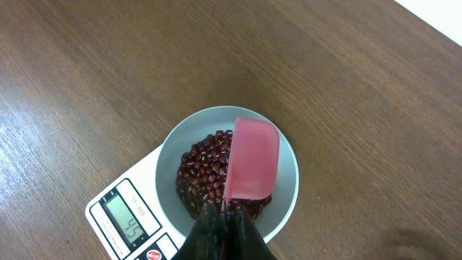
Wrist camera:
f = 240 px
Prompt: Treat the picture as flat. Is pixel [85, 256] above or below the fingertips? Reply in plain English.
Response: Pixel [85, 256] appears below the fingertips in the picture.

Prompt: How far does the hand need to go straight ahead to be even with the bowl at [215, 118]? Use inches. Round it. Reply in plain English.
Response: The approach-axis offset between the TCP and the bowl at [215, 118] is 5 in.

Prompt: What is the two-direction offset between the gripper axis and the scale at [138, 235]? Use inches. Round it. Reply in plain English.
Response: The in-plane displacement from the gripper axis to the scale at [138, 235] amounts to 4 in left and 5 in down.

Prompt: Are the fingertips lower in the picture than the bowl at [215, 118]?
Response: Yes.

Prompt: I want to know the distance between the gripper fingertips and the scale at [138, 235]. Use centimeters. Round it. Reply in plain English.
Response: The gap between the jaw tips and the scale at [138, 235] is about 19 cm.

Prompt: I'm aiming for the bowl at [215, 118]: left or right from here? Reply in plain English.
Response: Measured against the claw, the bowl at [215, 118] lies left.

